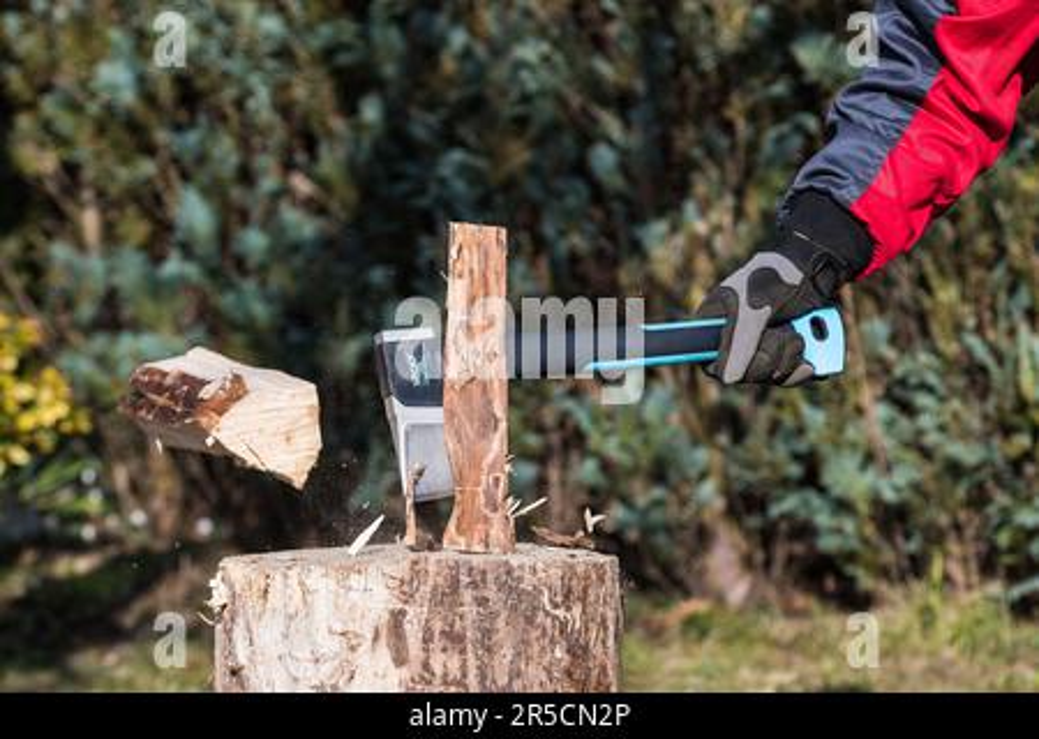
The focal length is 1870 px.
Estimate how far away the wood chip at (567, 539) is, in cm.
339.6
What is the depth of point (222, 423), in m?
3.26
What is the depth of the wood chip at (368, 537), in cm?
326.0
